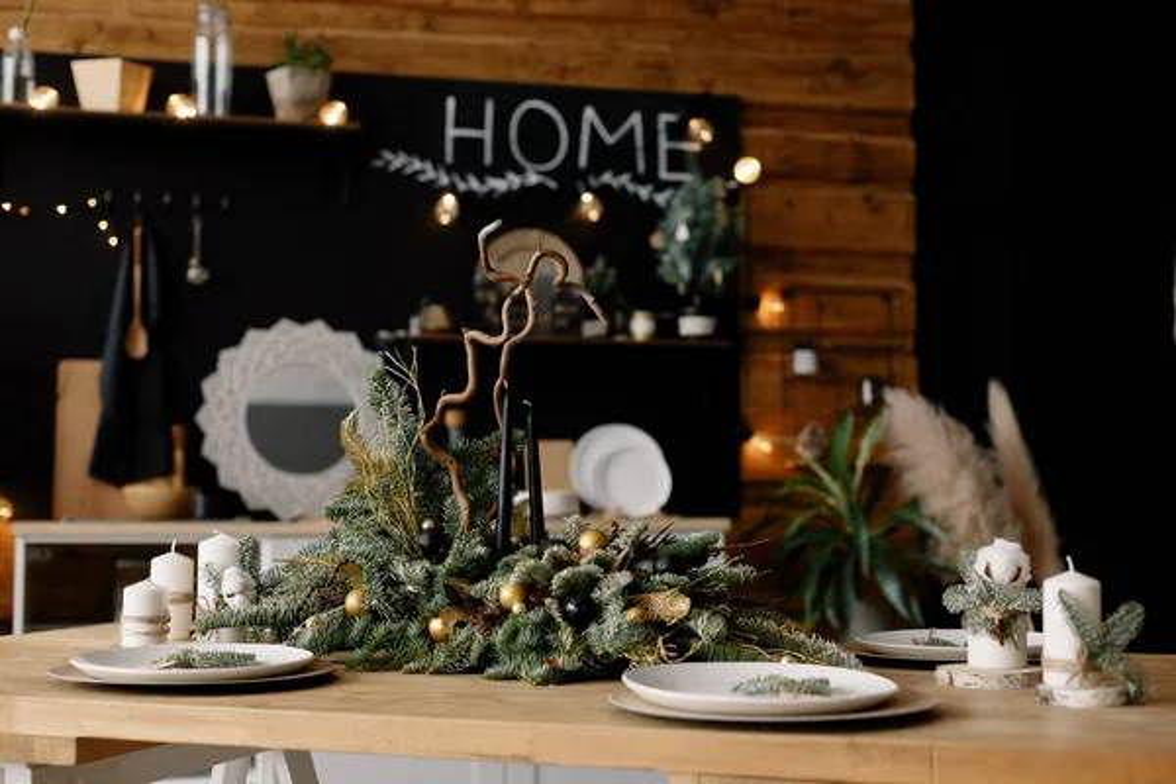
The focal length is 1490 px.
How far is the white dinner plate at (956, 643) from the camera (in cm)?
207.2
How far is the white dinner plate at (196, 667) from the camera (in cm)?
179.8
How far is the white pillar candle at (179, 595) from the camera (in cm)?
211.5
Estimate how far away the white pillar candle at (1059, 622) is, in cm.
166.5
